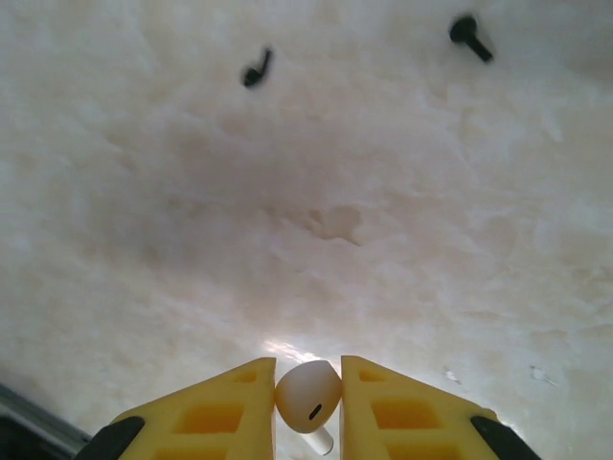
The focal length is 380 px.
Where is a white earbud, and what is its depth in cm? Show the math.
Position in the image: (308, 393)
Endpoints: (301, 436), (313, 361)
Span in pixels = √((313 − 301)² + (436 − 361)²) = 76 px
Real span ≈ 2.0 cm
Distance from the camera = focal length × real span / span in pixels = 380 × 2.0 / 76 = 10.0 cm
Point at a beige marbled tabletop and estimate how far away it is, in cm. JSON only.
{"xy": [383, 220], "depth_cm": 26.0}
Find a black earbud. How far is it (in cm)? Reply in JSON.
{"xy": [256, 69], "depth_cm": 28.5}
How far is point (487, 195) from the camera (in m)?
0.234
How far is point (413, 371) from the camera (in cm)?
26.0
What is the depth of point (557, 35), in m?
0.214
